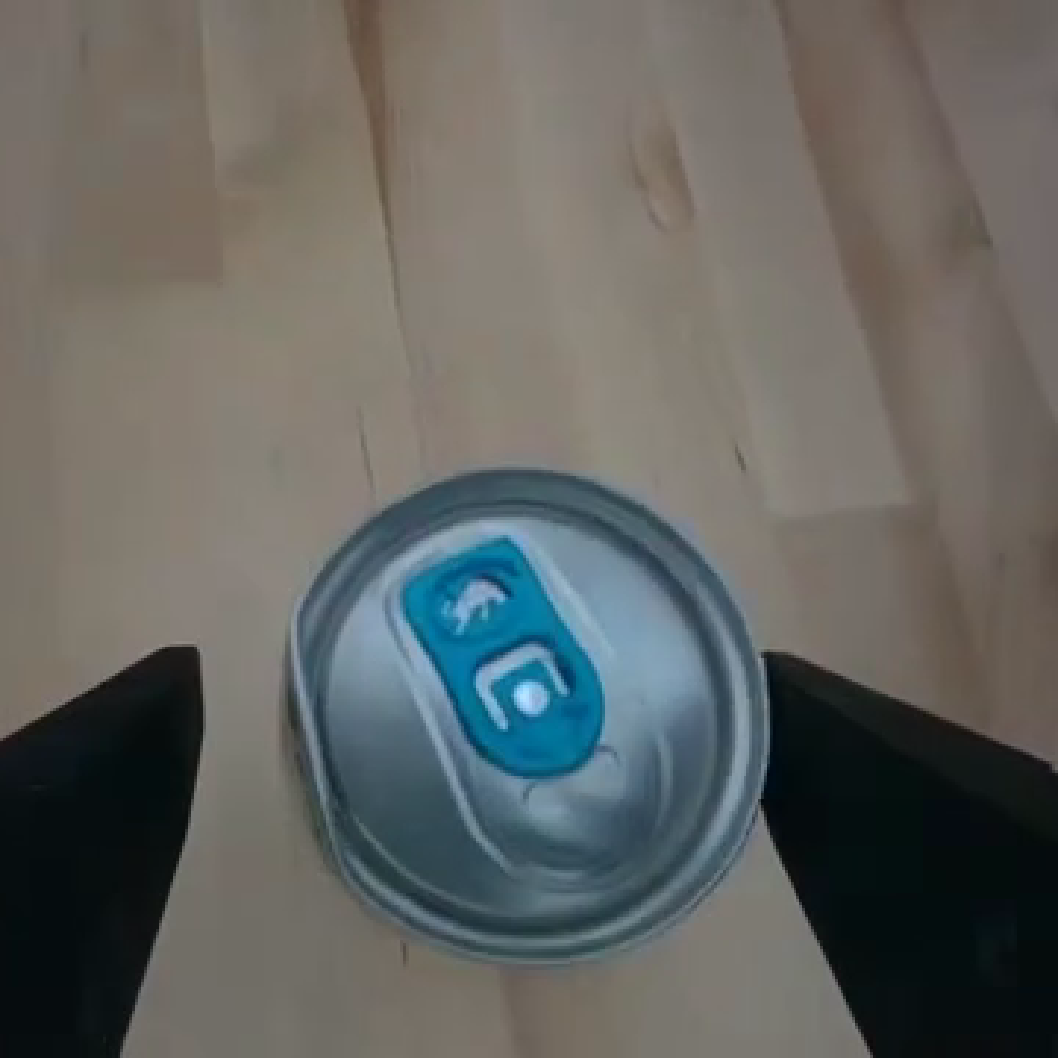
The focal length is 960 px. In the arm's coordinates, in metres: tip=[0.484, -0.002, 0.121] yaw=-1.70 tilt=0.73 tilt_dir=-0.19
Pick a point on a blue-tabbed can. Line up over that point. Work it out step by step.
Blue-tabbed can: at (527, 709)
Going straight down, the gripper lands at: (500, 703)
Gap right in the picture ≈ 0.001 m
Gap up in the picture ≈ -0.003 m
Picture right, in the arm's axes = (cos(yaw), sin(yaw)) = (cos(-1.70), sin(-1.70)) = (-0.129, -0.992)
Picture up, in the arm's axes = (-sin(yaw), cos(yaw)) = (0.992, -0.129)
Move = gap right × picture right + gap up × picture up = 0.001 × (-0.129, -0.992) + (-0.003) × (0.992, -0.129) = (-0.003, -0.001) m
Target = tip + move = (0.484, -0.002) + (-0.003, -0.001) = (0.481, -0.003) m
Distance to move = √((-0.003)² + (-0.001)²) = 0.003 m
Already lined up (within 0.02 m)? 0.003 < 0.02, so yes
